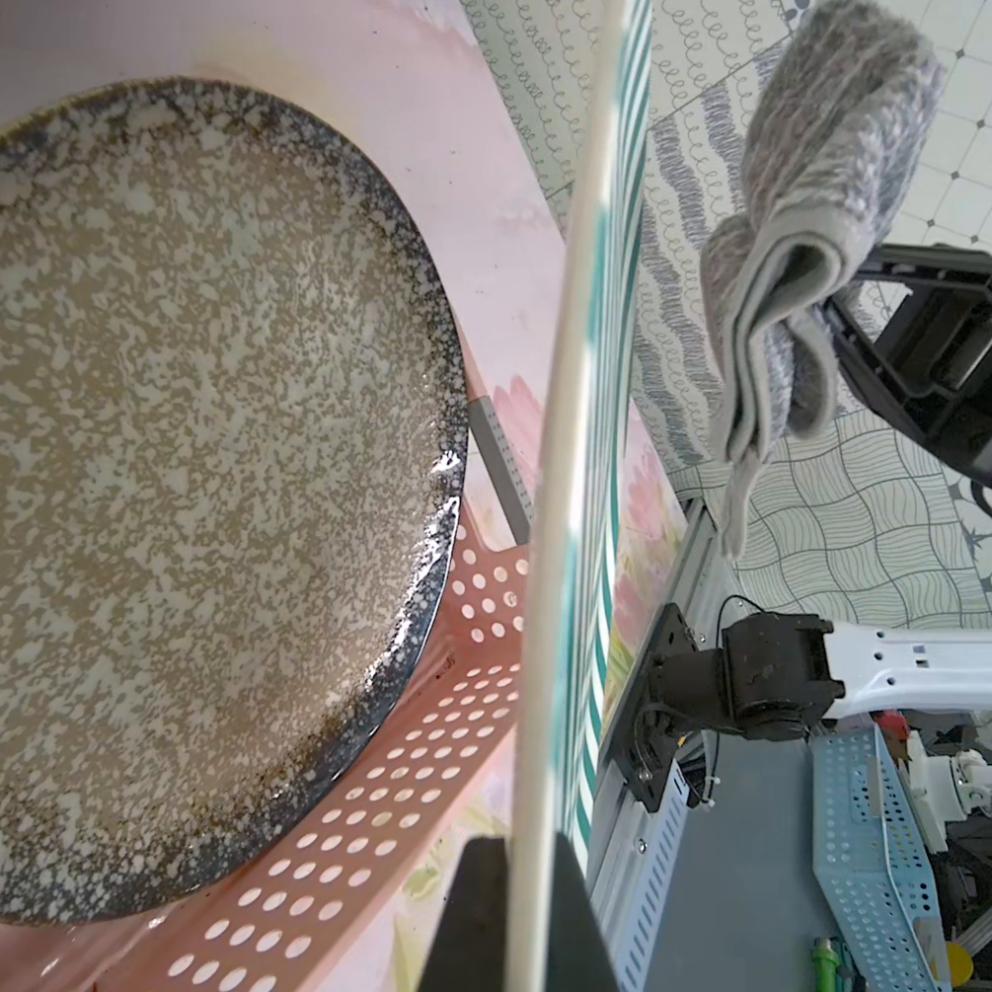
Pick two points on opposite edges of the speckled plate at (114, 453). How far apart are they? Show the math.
True span: about 23.6 cm
Edges: (111, 86), (111, 916)
Span in the image = 916 - 86 = 830 px
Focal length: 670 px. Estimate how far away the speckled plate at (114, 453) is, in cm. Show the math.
Distance from the camera = focal length * true span / span in the image = 670 * 23.6 / 830 = 19.1 cm
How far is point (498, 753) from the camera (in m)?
0.295
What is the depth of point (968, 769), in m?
1.204
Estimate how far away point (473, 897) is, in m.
0.080
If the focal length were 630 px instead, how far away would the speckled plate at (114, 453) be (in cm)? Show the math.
Distance from the camera = focal length * true span / span in the image = 630 * 23.6 / 830 = 17.9 cm
